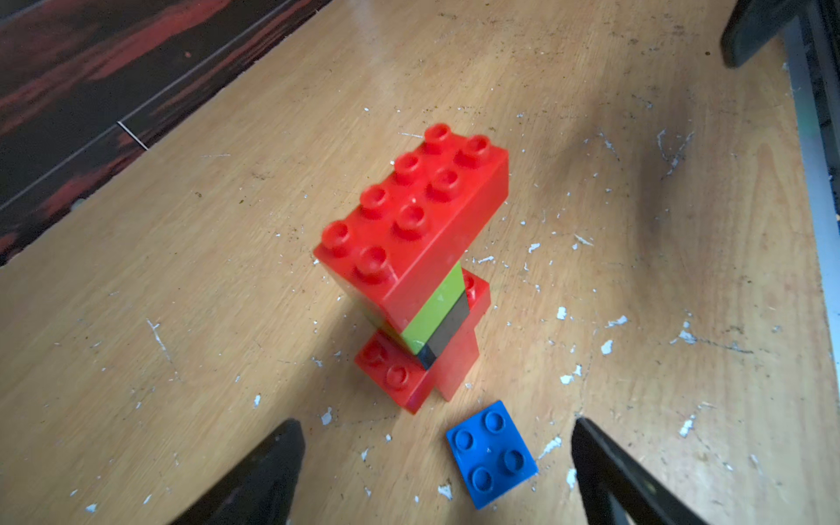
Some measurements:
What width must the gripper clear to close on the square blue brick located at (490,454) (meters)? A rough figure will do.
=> 0.03 m.
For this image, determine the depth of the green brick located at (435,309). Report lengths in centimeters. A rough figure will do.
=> 10 cm.
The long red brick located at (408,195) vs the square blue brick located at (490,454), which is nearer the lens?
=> The long red brick.
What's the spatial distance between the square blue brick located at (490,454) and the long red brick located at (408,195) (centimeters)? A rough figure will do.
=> 12 cm.
